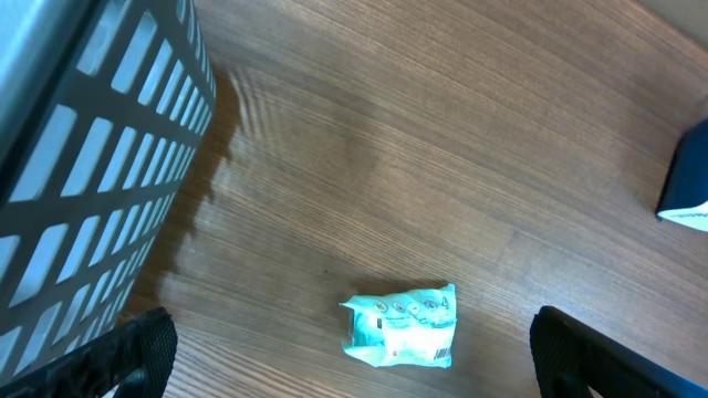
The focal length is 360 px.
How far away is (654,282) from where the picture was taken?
1.314 ft

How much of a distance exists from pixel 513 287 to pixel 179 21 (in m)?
0.37

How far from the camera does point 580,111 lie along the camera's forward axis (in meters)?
0.38

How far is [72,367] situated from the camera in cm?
6.5

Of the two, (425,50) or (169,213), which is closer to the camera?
(169,213)

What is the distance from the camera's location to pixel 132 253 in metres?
0.23

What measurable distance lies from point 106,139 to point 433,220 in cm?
29.0

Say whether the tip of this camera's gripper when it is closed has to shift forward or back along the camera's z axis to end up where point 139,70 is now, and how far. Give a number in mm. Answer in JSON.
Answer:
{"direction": "forward", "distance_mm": 24}

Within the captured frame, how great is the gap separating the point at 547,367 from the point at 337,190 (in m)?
0.27

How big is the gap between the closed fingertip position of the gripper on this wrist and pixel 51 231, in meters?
0.10

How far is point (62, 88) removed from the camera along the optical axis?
82mm

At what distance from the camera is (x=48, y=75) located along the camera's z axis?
0.247ft

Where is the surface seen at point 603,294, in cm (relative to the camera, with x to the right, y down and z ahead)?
(27.2, 10.4, 39.1)

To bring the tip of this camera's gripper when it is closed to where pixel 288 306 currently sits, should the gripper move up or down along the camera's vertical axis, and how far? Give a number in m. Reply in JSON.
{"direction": "down", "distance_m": 0.066}

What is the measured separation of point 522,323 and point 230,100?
0.37 m

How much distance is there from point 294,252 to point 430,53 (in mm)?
232

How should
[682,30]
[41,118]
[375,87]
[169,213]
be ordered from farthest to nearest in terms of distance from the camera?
[682,30], [375,87], [169,213], [41,118]

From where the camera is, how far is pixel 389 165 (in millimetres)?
347

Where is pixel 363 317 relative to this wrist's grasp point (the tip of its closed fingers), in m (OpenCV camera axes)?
(0.008, 0.072, 0.226)

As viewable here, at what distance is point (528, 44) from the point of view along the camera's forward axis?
1.197 feet

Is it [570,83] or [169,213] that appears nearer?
[169,213]

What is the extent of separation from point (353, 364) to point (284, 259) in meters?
0.12

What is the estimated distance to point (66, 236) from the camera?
0.12 m

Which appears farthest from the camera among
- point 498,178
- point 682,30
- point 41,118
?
point 682,30

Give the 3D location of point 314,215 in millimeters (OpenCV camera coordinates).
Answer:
(-38, 14, 337)

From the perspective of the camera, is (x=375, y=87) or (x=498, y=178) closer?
(x=375, y=87)

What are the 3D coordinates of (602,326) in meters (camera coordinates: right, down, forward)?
(0.272, 0.140, 0.392)
